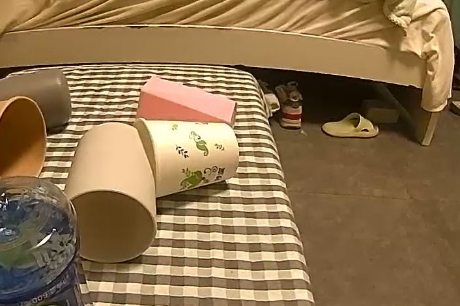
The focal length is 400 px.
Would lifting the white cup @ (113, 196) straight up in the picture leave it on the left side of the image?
yes
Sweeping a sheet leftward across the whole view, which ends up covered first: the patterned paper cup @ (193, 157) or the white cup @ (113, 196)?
the patterned paper cup
